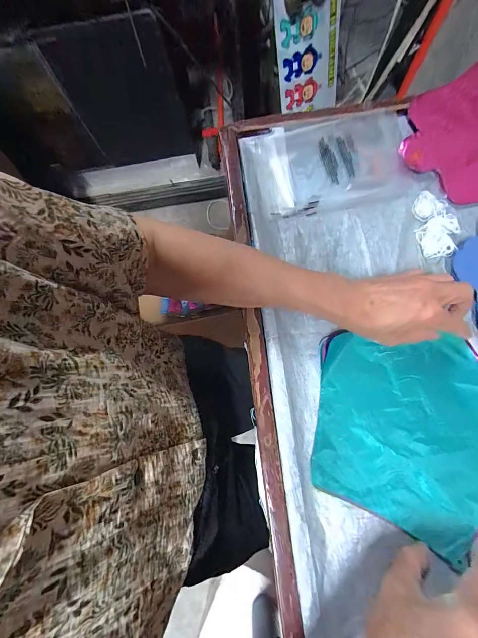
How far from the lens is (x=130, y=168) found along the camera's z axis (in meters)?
1.113

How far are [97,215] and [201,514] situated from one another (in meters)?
0.350

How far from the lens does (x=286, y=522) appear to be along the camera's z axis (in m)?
0.303

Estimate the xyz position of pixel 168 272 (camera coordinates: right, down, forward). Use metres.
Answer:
(-0.074, -0.049, 0.304)

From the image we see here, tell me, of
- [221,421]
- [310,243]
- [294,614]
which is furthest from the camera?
[221,421]

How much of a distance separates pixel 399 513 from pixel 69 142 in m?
1.317

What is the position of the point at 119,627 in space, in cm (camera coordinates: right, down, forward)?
(-8.5, 21.9, 20.7)

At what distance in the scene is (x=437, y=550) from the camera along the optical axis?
29.4cm

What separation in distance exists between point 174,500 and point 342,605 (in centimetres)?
19.9

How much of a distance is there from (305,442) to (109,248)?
28.6cm

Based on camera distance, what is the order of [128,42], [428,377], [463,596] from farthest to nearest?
[128,42]
[428,377]
[463,596]

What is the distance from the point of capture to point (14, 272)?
188mm

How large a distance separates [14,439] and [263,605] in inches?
33.09

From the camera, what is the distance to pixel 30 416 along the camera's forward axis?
0.590 feet

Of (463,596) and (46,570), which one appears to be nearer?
(46,570)

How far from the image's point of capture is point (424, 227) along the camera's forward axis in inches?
15.19

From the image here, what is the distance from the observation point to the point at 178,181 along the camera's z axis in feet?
3.777

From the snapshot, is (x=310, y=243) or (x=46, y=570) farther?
(x=310, y=243)

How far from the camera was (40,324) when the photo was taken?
0.700 ft

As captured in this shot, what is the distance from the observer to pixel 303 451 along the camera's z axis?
325 mm

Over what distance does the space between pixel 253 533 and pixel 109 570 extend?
12.40 inches

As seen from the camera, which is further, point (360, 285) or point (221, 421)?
point (221, 421)

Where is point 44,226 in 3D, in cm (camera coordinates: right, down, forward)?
(-14.0, -6.7, 20.9)
